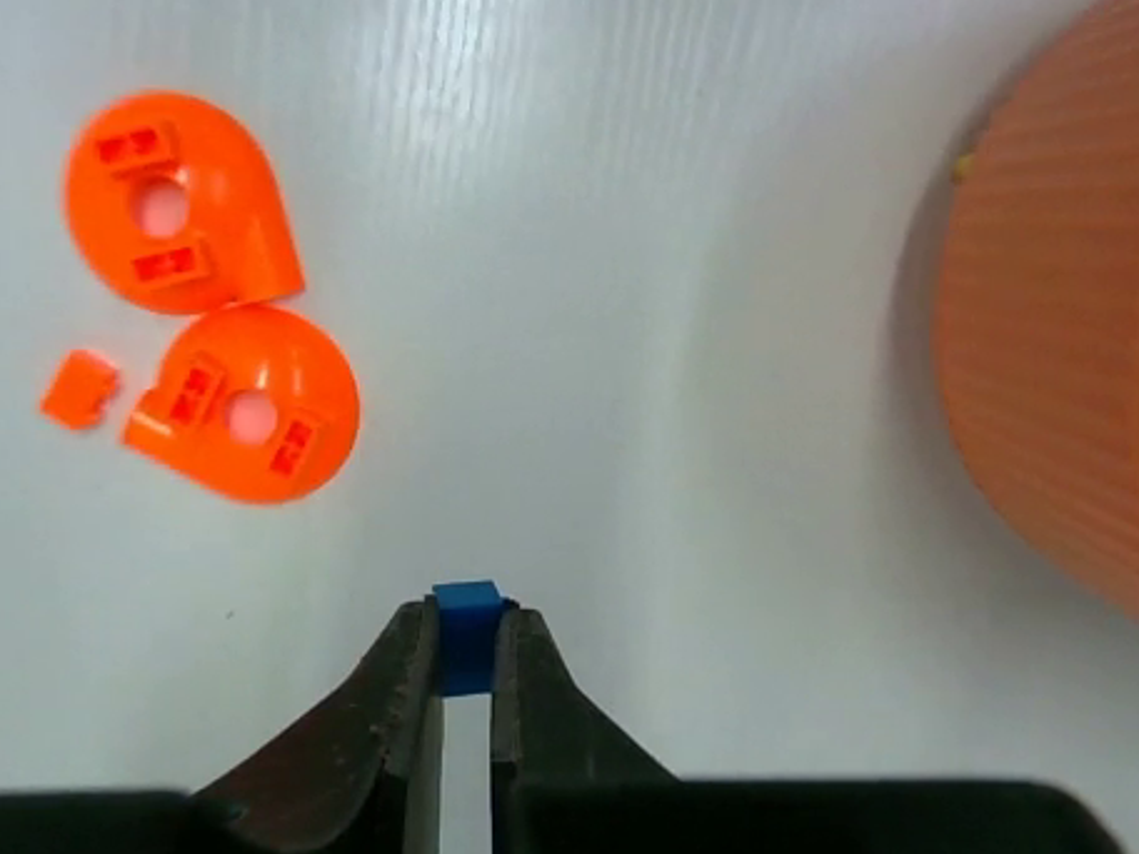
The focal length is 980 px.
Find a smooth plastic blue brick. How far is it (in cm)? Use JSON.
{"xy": [468, 608], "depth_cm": 14.3}
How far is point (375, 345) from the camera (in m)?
0.227
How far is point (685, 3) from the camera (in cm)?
20.8
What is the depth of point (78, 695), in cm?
25.0
